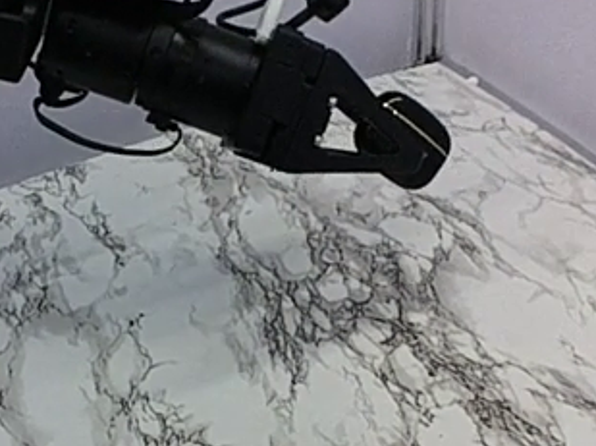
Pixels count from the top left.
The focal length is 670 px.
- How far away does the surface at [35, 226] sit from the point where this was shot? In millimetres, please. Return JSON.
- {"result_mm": 575}
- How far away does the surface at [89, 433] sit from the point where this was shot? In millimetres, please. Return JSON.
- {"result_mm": 398}
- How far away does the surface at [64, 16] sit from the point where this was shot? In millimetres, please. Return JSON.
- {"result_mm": 300}
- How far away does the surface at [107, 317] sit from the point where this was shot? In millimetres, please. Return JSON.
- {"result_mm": 483}
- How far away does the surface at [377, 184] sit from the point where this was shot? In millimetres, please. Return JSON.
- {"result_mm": 616}
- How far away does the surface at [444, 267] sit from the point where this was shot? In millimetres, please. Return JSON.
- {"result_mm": 526}
